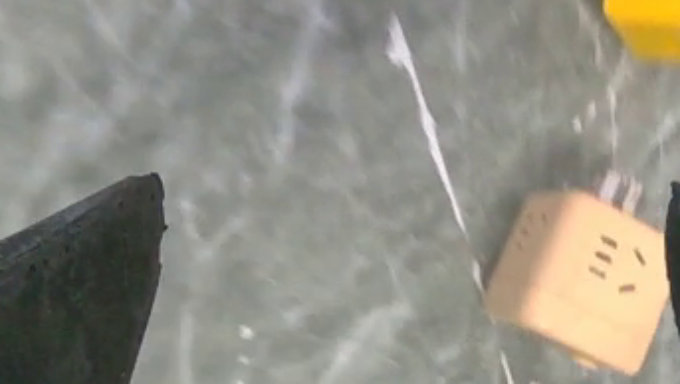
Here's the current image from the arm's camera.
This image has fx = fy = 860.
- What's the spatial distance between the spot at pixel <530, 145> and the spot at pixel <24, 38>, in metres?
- 0.218 m
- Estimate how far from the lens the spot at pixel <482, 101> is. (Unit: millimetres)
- 384 mm
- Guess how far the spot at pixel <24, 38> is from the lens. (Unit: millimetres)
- 352 mm
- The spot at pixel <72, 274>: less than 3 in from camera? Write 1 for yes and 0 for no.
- 0
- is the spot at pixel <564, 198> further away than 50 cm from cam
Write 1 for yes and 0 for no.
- 0
